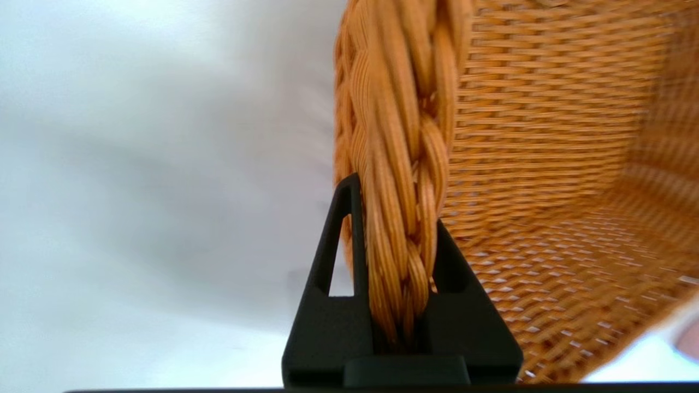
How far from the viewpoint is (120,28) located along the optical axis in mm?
130

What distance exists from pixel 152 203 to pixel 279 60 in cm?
8.5

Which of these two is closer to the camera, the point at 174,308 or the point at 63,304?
the point at 63,304

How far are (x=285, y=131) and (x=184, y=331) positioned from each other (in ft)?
0.380

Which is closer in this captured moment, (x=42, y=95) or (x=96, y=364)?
(x=42, y=95)

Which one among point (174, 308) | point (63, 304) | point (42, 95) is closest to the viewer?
point (42, 95)

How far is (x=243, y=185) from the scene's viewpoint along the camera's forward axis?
170 millimetres

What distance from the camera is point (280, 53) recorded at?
0.157m

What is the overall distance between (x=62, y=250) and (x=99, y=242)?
1.3cm

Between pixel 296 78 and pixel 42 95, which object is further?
pixel 296 78

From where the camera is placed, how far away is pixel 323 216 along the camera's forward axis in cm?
19.7

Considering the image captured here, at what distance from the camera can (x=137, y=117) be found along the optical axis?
142 mm

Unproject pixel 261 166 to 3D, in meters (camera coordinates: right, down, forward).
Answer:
(-0.045, -0.017, 0.170)

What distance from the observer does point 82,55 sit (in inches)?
5.03

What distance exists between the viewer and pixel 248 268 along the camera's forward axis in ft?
0.610

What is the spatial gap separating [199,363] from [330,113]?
0.153 m

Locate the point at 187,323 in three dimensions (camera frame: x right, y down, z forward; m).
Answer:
(-0.087, 0.063, 0.181)

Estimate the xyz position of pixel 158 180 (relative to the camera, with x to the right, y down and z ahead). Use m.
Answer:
(-0.086, -0.009, 0.153)

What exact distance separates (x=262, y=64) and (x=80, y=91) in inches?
2.75

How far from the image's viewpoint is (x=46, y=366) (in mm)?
159

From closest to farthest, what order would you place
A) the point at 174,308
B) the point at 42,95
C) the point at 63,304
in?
the point at 42,95, the point at 63,304, the point at 174,308

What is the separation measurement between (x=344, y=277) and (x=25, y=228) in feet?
0.495

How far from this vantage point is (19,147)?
0.424ft
